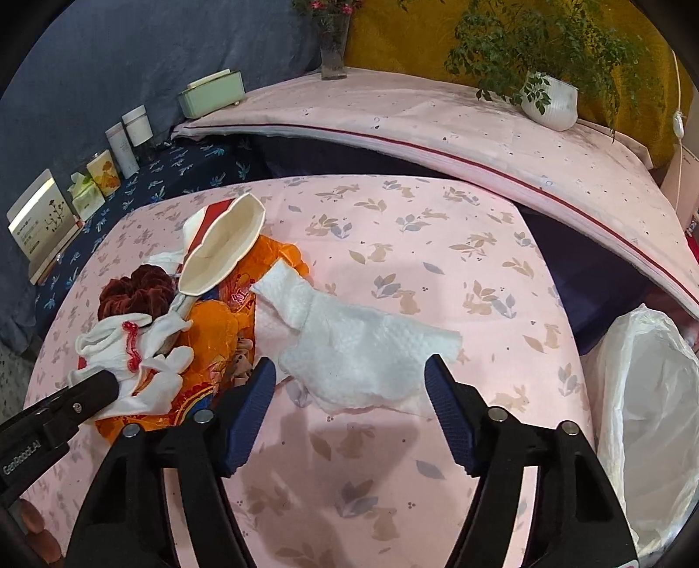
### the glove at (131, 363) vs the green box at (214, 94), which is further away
The green box, by depth.

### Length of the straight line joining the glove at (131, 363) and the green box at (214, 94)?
Estimated: 80.5 cm.

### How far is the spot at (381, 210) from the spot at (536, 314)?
approx 18.3 cm

